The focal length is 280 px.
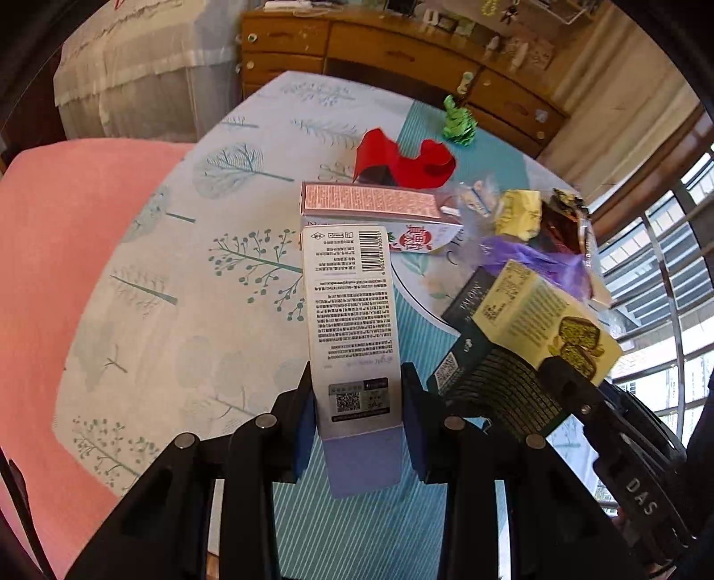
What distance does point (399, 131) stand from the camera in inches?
13.29

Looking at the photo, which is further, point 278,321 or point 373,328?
point 278,321

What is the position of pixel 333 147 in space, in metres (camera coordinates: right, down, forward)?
(-0.027, -0.189, 0.299)

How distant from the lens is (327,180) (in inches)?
10.88

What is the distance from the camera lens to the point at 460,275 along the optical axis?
0.262 metres

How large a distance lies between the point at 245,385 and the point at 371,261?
0.146 meters

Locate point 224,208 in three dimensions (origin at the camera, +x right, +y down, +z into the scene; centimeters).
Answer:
(-13.1, -9.3, 24.3)

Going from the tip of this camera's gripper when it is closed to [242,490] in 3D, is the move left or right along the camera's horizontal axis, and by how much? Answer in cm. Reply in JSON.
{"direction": "left", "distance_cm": 2.6}

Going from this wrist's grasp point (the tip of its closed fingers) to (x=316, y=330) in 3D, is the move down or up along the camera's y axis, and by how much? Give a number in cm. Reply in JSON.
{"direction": "up", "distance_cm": 2.4}

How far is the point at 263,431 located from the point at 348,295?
0.192 feet

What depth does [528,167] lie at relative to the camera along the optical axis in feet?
1.261

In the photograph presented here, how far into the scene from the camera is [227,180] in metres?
0.255

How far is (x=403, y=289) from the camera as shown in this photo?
0.244 meters

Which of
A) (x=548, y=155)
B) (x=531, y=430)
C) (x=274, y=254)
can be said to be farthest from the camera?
(x=548, y=155)

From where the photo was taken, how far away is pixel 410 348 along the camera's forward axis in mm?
226

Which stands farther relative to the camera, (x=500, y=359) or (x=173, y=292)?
(x=173, y=292)

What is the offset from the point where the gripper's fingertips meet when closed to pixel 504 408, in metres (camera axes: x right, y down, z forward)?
(0.089, 0.029, 0.007)

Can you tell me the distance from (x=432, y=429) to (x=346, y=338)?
0.046m

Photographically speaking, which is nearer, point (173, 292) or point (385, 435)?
point (385, 435)

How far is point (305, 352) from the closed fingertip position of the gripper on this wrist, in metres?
0.088

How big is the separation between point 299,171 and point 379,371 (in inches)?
9.92

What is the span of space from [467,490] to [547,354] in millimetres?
109

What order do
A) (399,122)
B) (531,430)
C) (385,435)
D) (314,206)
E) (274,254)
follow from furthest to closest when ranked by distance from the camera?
1. (399,122)
2. (274,254)
3. (314,206)
4. (531,430)
5. (385,435)

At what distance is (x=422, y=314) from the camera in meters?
0.239

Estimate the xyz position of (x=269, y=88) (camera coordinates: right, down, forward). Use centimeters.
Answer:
(-14.4, -35.6, 34.1)

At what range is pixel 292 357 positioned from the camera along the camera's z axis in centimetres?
20.6

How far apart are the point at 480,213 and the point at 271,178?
22.3cm
